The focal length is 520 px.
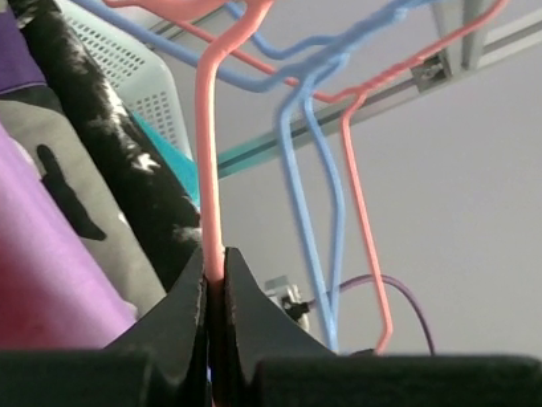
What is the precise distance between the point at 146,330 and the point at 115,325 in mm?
139

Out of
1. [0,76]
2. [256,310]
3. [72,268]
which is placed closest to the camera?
[256,310]

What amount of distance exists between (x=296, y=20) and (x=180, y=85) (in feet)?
0.79

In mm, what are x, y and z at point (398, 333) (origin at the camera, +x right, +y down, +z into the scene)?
(192, 197, 811)

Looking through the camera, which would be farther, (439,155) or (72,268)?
(439,155)

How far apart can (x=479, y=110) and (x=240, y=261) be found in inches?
26.48

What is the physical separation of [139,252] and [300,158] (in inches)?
24.06

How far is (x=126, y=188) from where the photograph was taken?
30.5 centimetres

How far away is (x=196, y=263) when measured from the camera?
0.13m

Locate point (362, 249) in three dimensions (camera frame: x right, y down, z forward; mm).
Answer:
(142, 72, 832)

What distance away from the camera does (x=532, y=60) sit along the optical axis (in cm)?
69.2

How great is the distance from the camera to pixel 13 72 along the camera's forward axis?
24.2 cm

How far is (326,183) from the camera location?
0.85 meters

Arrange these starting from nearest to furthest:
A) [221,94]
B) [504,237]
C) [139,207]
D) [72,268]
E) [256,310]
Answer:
[256,310]
[72,268]
[139,207]
[504,237]
[221,94]

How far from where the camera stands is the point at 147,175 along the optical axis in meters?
0.31

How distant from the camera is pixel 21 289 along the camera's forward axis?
199mm

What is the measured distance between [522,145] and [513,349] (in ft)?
0.90

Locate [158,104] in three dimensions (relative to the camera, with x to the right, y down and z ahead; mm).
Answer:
(-174, -153, 782)

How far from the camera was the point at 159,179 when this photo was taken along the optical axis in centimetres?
31.7

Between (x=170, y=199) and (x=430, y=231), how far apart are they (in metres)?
0.53

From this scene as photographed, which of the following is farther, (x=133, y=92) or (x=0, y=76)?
(x=133, y=92)

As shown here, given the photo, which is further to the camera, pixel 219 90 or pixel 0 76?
pixel 219 90

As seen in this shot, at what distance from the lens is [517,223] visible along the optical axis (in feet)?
2.35
